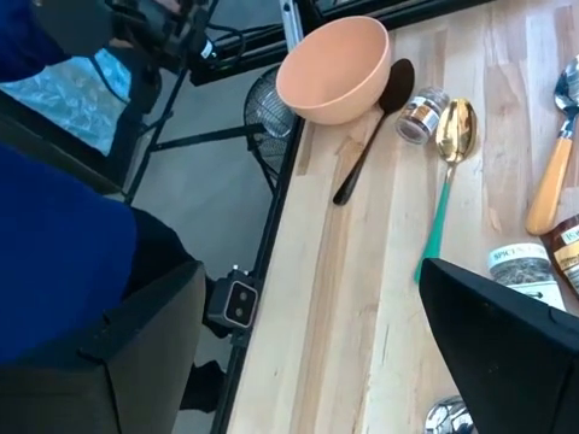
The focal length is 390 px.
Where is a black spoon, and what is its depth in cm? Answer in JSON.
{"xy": [399, 86], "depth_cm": 48.5}
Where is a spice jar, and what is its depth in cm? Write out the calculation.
Position in the image: (421, 115)
Opposite edges: (406, 140), (438, 88)
Span in the image = sqrt((438 - 406)^2 + (140 - 88)^2) = 61 px
True span: about 6.5 cm
Distance from the camera = focal length * true span / span in the image = 390 * 6.5 / 61 = 41.6 cm
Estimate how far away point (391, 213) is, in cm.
42.2
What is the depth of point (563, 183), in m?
0.35
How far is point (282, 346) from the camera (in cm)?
41.3
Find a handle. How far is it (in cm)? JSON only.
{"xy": [542, 212], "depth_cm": 34.0}
